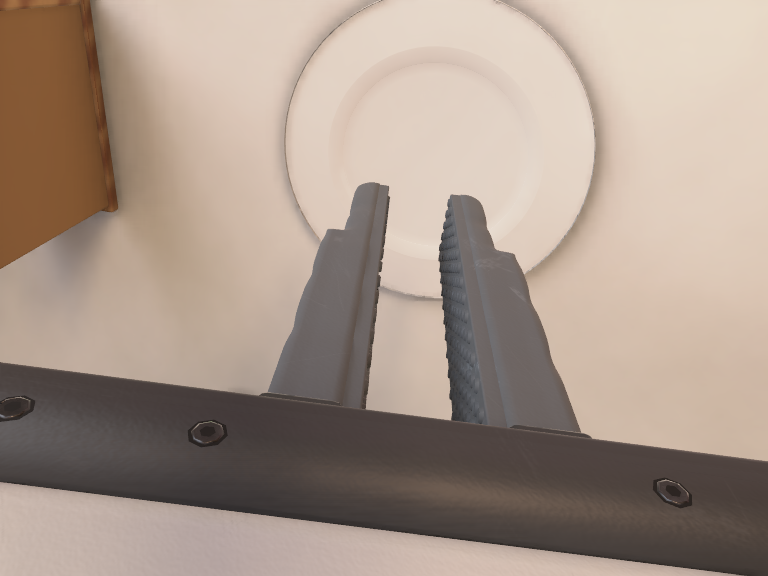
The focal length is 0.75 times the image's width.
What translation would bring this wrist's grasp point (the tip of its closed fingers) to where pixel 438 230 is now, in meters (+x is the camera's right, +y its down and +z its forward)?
(0.021, -0.010, 0.136)

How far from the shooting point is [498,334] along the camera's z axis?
12.1 cm

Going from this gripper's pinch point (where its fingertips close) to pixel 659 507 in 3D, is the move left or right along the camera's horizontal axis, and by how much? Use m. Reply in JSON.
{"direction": "right", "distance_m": 0.022}

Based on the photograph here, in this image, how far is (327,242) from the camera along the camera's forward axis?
15.2 cm

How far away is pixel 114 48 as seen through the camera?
33.3cm

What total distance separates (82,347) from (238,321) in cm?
13.8

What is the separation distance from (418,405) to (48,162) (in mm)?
273

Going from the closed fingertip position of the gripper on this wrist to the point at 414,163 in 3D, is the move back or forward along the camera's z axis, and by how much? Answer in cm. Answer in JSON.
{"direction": "forward", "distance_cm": 12.0}

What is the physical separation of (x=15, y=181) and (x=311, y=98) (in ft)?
0.511

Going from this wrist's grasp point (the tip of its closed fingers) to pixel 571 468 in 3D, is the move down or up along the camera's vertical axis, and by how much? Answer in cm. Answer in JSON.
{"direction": "down", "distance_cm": 4.7}

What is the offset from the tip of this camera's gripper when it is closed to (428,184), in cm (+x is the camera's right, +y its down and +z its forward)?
(1.4, -3.5, 12.4)

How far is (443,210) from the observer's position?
0.336 metres

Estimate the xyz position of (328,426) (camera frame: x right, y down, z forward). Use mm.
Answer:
(-7, 18, 76)

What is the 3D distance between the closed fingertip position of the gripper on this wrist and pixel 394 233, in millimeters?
142

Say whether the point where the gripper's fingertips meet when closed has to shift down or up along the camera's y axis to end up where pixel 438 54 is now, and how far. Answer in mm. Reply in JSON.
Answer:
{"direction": "up", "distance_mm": 95}

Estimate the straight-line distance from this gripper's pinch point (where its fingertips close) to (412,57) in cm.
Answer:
13.2

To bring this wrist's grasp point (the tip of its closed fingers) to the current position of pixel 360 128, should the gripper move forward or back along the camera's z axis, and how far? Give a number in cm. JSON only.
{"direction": "forward", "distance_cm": 11.6}

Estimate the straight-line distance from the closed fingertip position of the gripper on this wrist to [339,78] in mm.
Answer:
139

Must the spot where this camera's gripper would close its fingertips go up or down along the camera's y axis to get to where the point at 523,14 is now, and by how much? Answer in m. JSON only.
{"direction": "up", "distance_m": 0.107}

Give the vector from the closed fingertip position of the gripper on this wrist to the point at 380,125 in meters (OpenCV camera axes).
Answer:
(-0.013, -0.065, 0.114)
